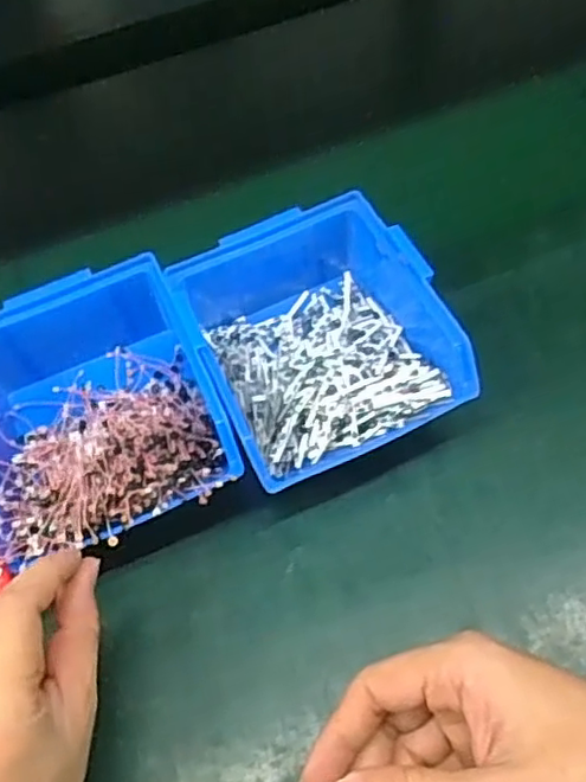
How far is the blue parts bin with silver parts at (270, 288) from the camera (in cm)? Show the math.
Edges: (271, 218), (381, 447)
True size: about 14.1 cm
Size in the image = sqrt((381 - 271)^2 + (447 - 218)^2) = 254 px
Focal length: about 740 px
Depth = focal length * true size / size in the image = 740 * 14.1 / 254 = 41.1 cm
